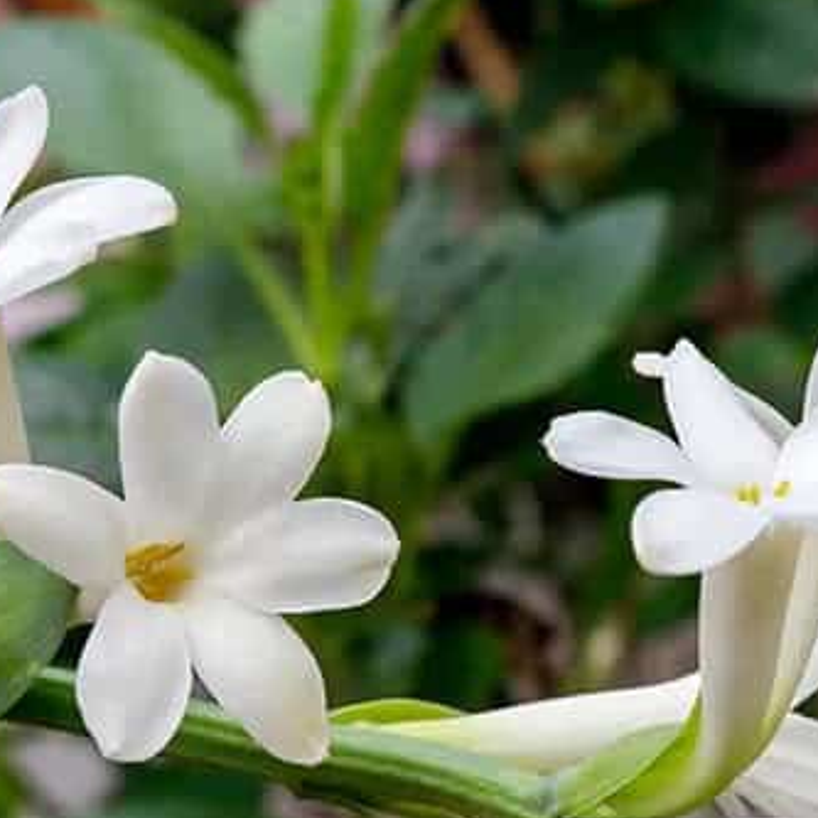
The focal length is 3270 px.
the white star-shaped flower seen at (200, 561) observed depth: 12 inches.
